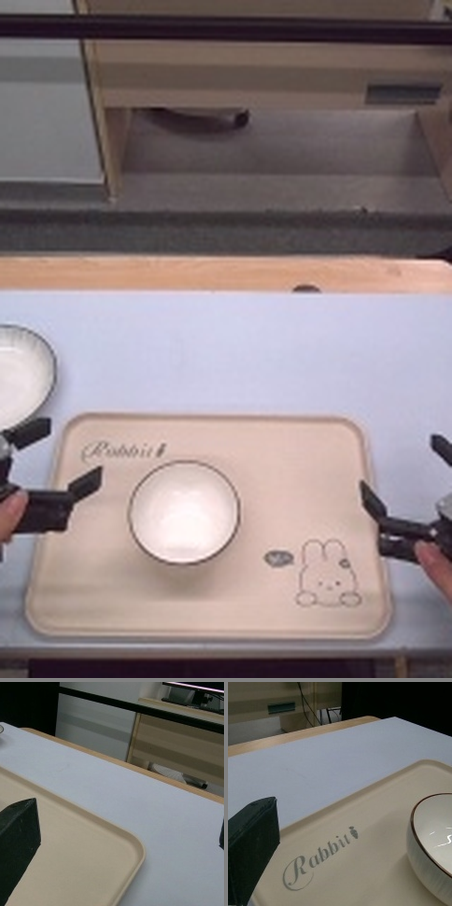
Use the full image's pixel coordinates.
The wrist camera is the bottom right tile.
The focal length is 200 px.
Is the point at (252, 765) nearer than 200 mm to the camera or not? no
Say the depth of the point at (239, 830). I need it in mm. About 66 mm.
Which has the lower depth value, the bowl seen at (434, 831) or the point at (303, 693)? Going with the bowl seen at (434, 831).
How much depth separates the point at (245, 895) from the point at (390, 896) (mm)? I'd say 119 mm.
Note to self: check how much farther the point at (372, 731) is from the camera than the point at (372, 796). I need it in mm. The point at (372, 731) is farther by 219 mm.
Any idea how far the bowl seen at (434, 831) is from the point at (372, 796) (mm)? Approximately 113 mm.
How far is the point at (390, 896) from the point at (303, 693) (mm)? The distance is about 1544 mm.
